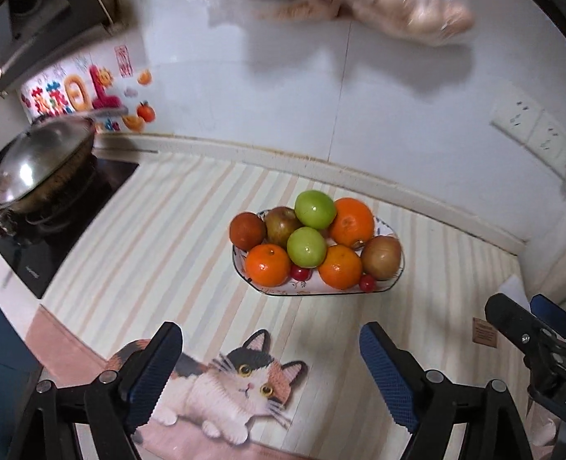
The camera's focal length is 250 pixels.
* **the surface at (x=208, y=316) camera range (meters):** 0.336
* **depth separation the surface at (x=158, y=456) to the surface at (x=244, y=130) (meters):** 0.297
* **the surface at (x=376, y=223) farther than the surface at (x=250, y=377) by (meters):** 0.142
* **sensor-to-surface at (x=455, y=231) distance (meters):** 0.466
